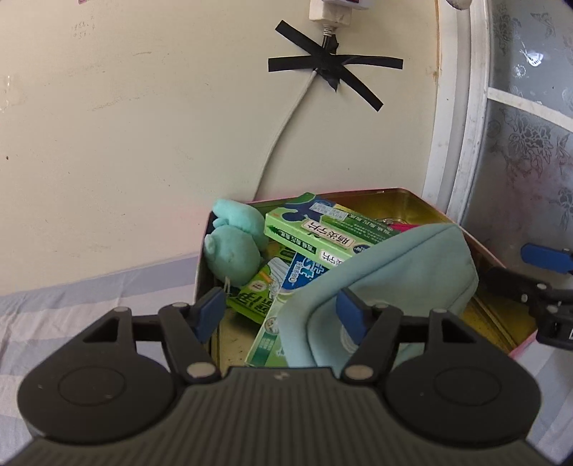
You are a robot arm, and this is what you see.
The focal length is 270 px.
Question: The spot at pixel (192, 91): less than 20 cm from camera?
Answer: no

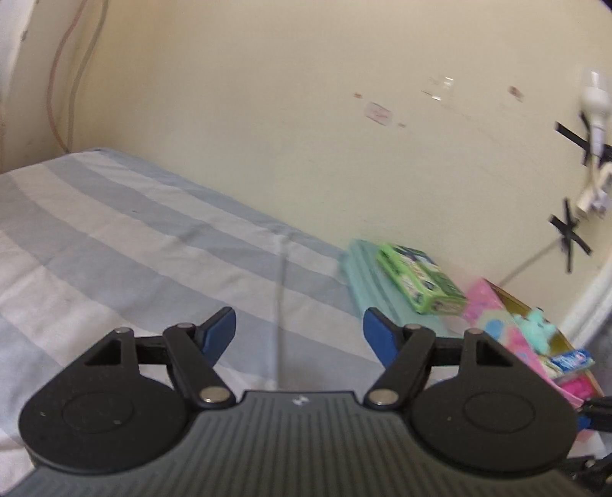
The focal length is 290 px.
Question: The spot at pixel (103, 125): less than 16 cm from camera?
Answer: no

